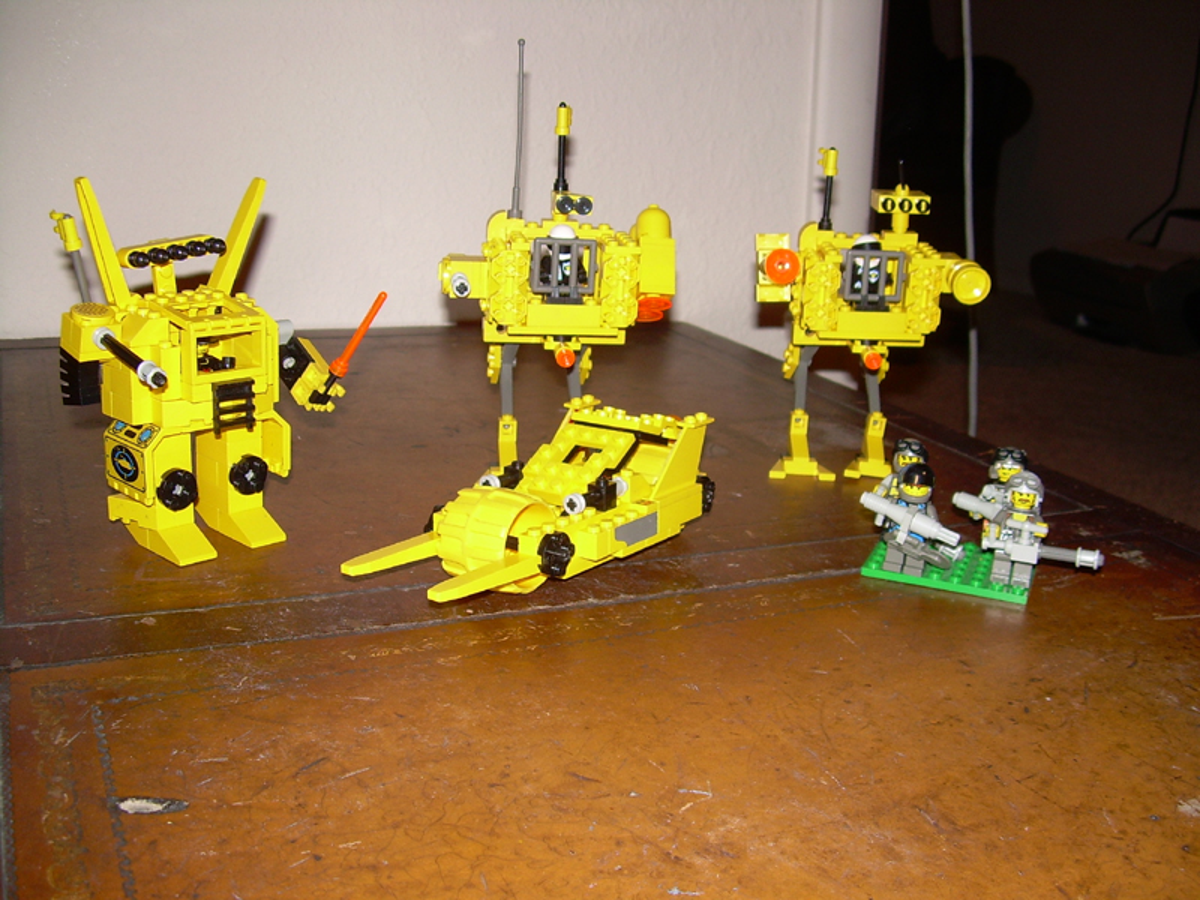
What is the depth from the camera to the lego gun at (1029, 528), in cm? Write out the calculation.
Opposite edges: (952, 502), (1103, 564)
Actual size across the view ≈ 6.2 cm
Size in pixels = sqrt((1103 - 952)^2 + (564 - 502)^2) = 163 px
Focal length ≈ 1320 px
Depth = focal length * actual size / size in pixels = 1320 * 6.2 / 163 = 50.2 cm
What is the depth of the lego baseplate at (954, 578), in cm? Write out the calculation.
Opposite edges: (865, 560), (1029, 589)
Actual size across the view ≈ 6.8 cm
Size in pixels = sqrt((1029 - 865)^2 + (589 - 560)^2) = 167 px
Depth = focal length * actual size / size in pixels = 1320 * 6.8 / 167 = 53.7 cm
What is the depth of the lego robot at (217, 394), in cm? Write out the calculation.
Opposite edges: (254, 178), (254, 547)
Actual size across the view ≈ 14.8 cm
Size in pixels = 547 - 178 = 369 px
Depth = focal length * actual size / size in pixels = 1320 * 14.8 / 369 = 52.9 cm
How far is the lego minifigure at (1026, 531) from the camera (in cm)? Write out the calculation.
Opposite edges: (954, 494), (1103, 563)
Actual size across the view ≈ 6.3 cm
Size in pixels = sqrt((1103 - 954)^2 + (563 - 494)^2) = 164 px
Depth = focal length * actual size / size in pixels = 1320 * 6.3 / 164 = 50.7 cm
